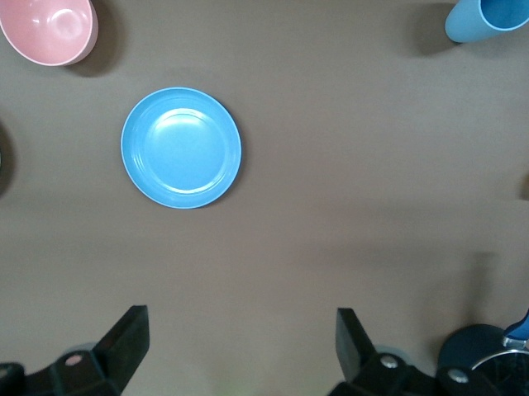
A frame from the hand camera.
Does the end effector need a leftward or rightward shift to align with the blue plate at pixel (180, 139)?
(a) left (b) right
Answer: a
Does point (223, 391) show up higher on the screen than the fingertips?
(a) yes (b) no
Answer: b
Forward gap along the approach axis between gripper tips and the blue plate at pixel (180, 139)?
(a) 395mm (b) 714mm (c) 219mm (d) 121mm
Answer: a
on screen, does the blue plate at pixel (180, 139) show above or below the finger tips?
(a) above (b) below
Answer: a
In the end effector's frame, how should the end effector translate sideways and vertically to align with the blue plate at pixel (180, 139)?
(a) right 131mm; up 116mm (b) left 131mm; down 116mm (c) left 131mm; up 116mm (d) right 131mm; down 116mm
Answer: c
